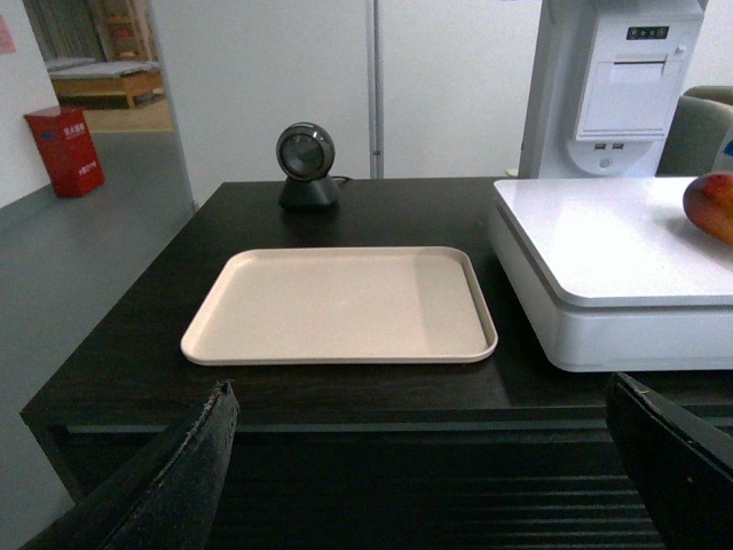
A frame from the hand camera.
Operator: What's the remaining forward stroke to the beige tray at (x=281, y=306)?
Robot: 354 millimeters.
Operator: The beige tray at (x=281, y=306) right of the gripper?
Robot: Nope.
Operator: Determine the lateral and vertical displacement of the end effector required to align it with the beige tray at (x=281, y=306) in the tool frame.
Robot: 114 millimeters to the left and 211 millimeters down.
